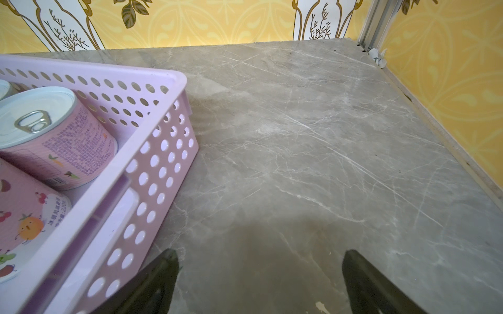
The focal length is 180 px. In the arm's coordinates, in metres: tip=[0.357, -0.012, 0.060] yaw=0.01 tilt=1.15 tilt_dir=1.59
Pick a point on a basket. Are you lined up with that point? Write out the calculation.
Basket: pixel (89, 230)
Where the gripper would land, going straight down: (257, 275)
Error right in the image ≈ -0.080 m
Error up in the image ≈ 0.007 m
Image right, in the arm's axes = (cos(yaw), sin(yaw)) = (cos(0.01), sin(0.01)) = (1.000, 0.010)
Image up, in the arm's axes = (-sin(yaw), cos(yaw)) = (-0.010, 1.000)
Move = error right · image right + error up · image up = -0.080 · (1.000, 0.010) + 0.007 · (-0.010, 1.000) = (-0.080, 0.006) m
Target = tip + move = (0.357, -0.012) + (-0.080, 0.006) = (0.277, -0.006) m
Distance to move = √((-0.080)² + 0.006²) = 0.080 m
Lined up (within 0.02 m)? 0.080 ≥ 0.02, so no
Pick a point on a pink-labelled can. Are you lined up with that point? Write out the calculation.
Pink-labelled can: pixel (56, 143)
Where the gripper would land, going straight down: (257, 275)
Error right in the image ≈ -0.169 m
Error up in the image ≈ 0.080 m
Image right, in the arm's axes = (cos(yaw), sin(yaw)) = (cos(0.01), sin(0.01)) = (1.000, 0.010)
Image up, in the arm's axes = (-sin(yaw), cos(yaw)) = (-0.010, 1.000)
Move = error right · image right + error up · image up = -0.169 · (1.000, 0.010) + 0.080 · (-0.010, 1.000) = (-0.170, 0.078) m
Target = tip + move = (0.357, -0.012) + (-0.170, 0.078) = (0.187, 0.066) m
Distance to move = √((-0.170)² + 0.078²) = 0.187 m
Lined up (within 0.02 m)? 0.187 ≥ 0.02, so no
